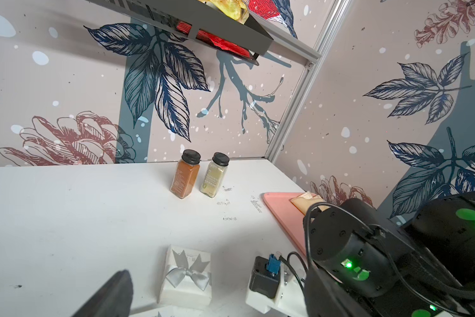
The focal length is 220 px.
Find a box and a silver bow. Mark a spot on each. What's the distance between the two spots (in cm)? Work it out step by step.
Box: at (185, 291), depth ≈ 30.5 cm
Silver bow: at (194, 271), depth ≈ 33.0 cm
Gap in the image plane ≈ 1.7 cm
Depth gap = 33.0 - 30.5 = 2.5 cm
Total distance = √(gap in the image plane² + depth gap²) = √(1.7² + 2.5²) = 3.0 cm
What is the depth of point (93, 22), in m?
0.422
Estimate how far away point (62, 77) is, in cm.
43.3
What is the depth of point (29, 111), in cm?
42.8
